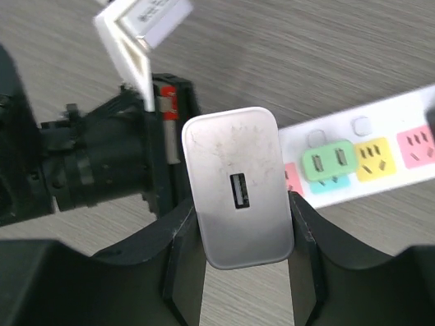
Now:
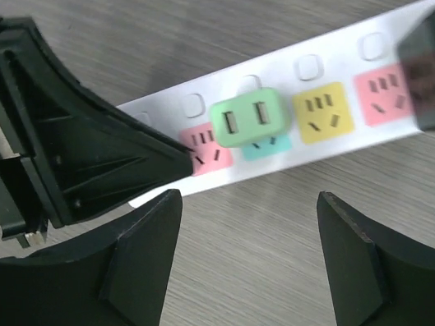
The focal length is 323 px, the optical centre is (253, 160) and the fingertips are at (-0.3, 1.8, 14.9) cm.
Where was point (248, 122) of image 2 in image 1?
[330, 163]
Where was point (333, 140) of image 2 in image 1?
[381, 179]
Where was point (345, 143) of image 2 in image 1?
[390, 182]
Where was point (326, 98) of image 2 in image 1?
[376, 149]
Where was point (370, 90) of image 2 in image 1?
[408, 144]
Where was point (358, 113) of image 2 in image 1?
[400, 160]
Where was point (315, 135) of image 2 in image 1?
[367, 176]
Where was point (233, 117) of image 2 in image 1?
[319, 160]
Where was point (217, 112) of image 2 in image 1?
[308, 155]
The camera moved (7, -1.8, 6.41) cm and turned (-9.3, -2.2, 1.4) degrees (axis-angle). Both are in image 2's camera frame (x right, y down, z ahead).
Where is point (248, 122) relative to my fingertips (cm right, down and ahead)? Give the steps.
Same point in image 1: (330, 163)
Lens distortion: small
With the camera's turn undone = (330, 163) rotated by (9.3, 2.2, -1.4) degrees = (344, 108)
Parallax in x = 344 - 248 = 96 px
Pixels from centre = 344 - 253 = 91 px
Depth = (focal length * move right - pixels from centre * move ahead) / parallax = (323 * 7 - 91 * 6.41) / 96 = (2261 - 583.31) / 96 = 1677.69 / 96 = 17.5 cm
Right of the camera = (x - centre x) * depth / focal length = (248 - 253) * 17.5 / 323 = -0.3 cm
Down from the camera = (y - centre y) * depth / focal length = (122 - 160) * 17.5 / 323 = -2.1 cm
Offset = (right, down, depth) - fingertips = (-0.3, -2.1, 17.5) - (-0.3, 1.8, 14.9) = (0.0, -3.9, 2.6) cm
Between the fingers? no
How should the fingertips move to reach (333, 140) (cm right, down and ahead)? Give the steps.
Same point in image 1: (381, 179)
Lens distortion: small
With the camera's turn undone = (381, 179) rotated by (9.3, 2.2, -1.4) degrees = (396, 123)
Parallax in x = 396 - 333 = 63 px
Pixels from centre = 396 - 253 = 143 px
Depth = (focal length * move right - pixels from centre * move ahead) / parallax = (323 * 7 - 143 * 6.41) / 63 = (2261 - 916.63) / 63 = 1344.37 / 63 = 21.3 cm
Right of the camera = (x - centre x) * depth / focal length = (333 - 253) * 21.3 / 323 = 5.3 cm
Down from the camera = (y - centre y) * depth / focal length = (140 - 160) * 21.3 / 323 = -1.3 cm
Offset = (right, down, depth) - fingertips = (5.3, -1.3, 21.3) - (-0.3, 1.8, 14.9) = (5.6, -3.1, 6.4) cm
Between the fingers? no
